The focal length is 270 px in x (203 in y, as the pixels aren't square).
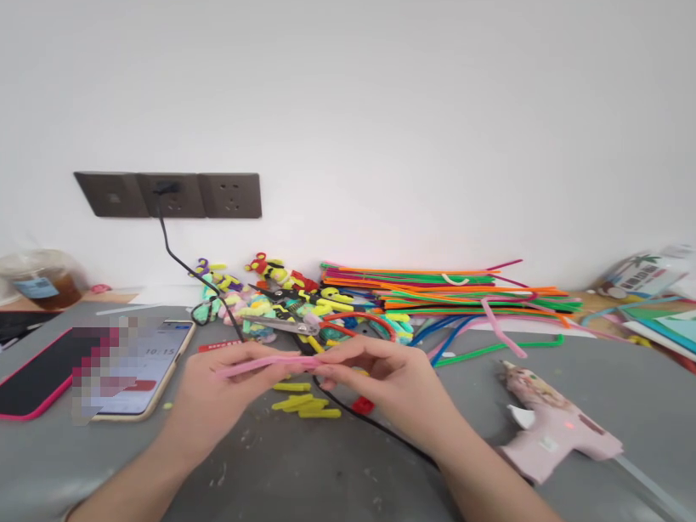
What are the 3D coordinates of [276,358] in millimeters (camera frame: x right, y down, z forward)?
(-56, 100, 193)

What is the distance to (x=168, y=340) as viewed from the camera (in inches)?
12.24

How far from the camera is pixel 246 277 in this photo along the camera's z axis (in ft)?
1.53

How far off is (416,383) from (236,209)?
34.8 cm

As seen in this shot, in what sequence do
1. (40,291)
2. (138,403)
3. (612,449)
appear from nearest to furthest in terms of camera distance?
1. (138,403)
2. (612,449)
3. (40,291)

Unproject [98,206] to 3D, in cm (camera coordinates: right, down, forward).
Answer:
(-36.3, -10.8, 32.0)

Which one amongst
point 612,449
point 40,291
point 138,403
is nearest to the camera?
point 138,403

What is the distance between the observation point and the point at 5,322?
12.25 inches

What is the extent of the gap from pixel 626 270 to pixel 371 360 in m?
0.56

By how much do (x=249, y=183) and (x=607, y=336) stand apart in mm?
590

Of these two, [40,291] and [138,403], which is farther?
[40,291]

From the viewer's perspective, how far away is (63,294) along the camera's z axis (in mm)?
362

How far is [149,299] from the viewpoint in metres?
0.41

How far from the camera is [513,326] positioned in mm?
449

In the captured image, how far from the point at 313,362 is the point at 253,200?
0.30 meters

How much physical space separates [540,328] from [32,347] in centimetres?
71.9

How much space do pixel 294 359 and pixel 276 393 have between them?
0.12 metres

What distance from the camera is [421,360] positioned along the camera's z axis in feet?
0.73

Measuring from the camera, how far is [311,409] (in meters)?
0.26

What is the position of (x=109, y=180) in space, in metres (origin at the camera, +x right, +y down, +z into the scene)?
(-0.326, -0.149, 0.305)

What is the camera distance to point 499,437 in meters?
0.28
